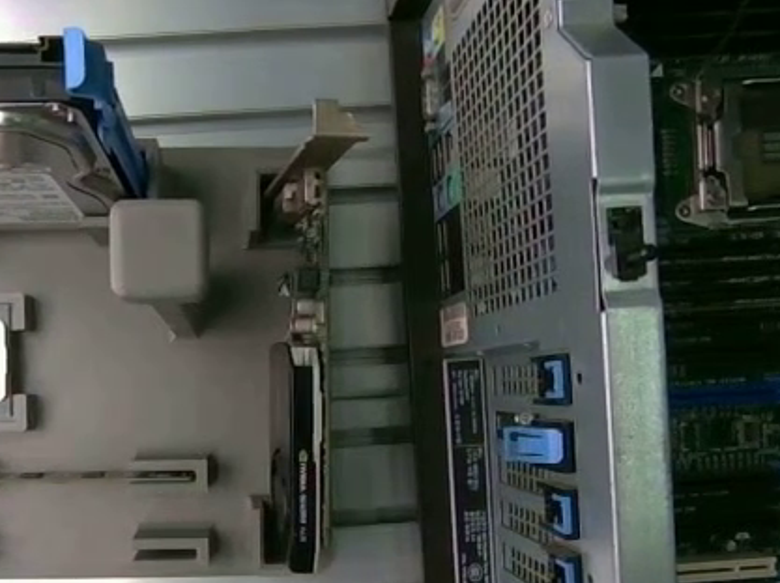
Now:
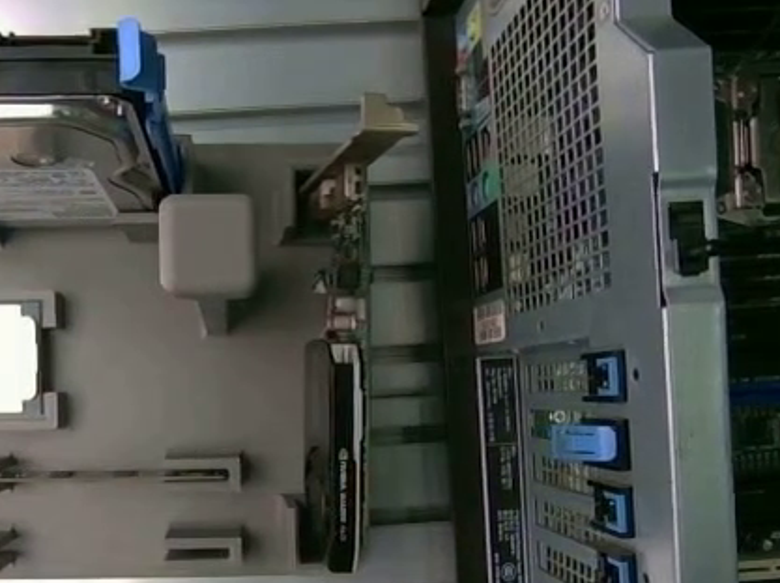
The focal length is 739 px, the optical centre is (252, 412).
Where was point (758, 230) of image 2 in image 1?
[722, 233]
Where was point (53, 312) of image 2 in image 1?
[22, 315]
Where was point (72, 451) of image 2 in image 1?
[41, 452]
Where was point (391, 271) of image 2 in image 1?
[365, 273]
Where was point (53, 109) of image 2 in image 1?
[4, 116]
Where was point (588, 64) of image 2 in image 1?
[535, 70]
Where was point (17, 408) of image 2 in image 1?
out of view
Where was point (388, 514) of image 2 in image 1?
[357, 515]
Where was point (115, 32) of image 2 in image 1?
[61, 40]
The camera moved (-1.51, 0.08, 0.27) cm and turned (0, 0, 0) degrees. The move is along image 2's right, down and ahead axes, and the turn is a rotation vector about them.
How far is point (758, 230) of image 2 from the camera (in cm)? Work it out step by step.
In image 1: (722, 233)
Lens distortion: too large to triangulate
Estimated depth ≈ 34.1 cm
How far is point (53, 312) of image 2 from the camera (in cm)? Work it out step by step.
In image 1: (22, 315)
Lens distortion: small
Corrected for the turn = (22, 315) rotated by (0, 0, 0) degrees = (22, 315)
Shift in x = 22 - 53 = -31 px
Pixels from centre = 22 - 252 = -230 px
Depth = (focal length * move right - pixels from centre * move ahead) / shift = (739 * (-1.51) - (-230) * 0.27) / (-31) = (-1115.89 - (-62.1)) / (-31) = -1053.79 / (-31) = 34.0 cm
